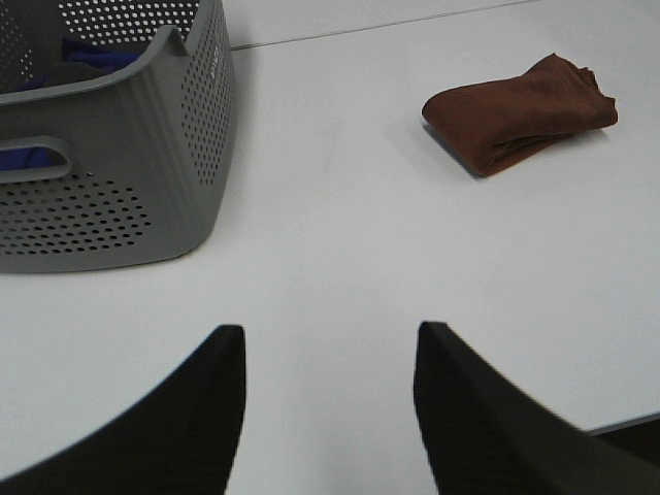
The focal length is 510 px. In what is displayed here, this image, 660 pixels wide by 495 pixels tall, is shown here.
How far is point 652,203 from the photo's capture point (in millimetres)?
473

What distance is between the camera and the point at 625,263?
1.413 ft

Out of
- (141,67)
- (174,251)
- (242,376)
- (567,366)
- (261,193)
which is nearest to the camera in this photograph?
(242,376)

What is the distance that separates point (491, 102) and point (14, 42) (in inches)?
20.49

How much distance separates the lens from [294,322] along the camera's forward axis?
1.346 ft

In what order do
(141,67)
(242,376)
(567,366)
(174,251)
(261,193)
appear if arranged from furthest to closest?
1. (261,193)
2. (174,251)
3. (567,366)
4. (141,67)
5. (242,376)

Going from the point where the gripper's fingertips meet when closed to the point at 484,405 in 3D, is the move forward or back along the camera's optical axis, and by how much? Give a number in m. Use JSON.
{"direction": "back", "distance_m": 0.039}

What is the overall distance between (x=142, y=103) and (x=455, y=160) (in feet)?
1.041

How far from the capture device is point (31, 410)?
374 millimetres

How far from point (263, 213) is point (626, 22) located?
22.15 inches

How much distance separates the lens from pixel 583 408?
1.161 feet

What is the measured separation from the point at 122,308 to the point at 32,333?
0.071 meters

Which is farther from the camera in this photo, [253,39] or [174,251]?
[253,39]

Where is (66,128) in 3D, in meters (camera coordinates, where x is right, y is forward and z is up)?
(-0.166, 0.326, 0.061)

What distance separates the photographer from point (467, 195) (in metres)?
0.492

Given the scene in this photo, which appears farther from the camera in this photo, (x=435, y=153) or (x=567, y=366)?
(x=435, y=153)

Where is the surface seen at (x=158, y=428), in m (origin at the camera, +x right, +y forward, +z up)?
(-0.025, 0.075, -0.030)

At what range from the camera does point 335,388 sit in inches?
14.66

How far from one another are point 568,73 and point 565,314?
25.9 cm

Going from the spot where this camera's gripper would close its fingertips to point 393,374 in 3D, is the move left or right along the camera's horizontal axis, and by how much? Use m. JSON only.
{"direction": "right", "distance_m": 0.048}

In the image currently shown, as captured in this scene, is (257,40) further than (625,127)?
Yes

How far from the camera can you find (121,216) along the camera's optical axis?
15.70 inches

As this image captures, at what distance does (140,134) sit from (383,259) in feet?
0.728

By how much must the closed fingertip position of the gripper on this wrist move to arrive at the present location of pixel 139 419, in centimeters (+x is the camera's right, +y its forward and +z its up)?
(-2.8, -4.3, 0.2)

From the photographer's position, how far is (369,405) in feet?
1.191

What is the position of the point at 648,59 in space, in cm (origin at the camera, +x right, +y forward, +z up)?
(39.0, 62.5, 20.2)

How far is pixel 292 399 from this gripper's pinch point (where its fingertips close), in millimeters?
267
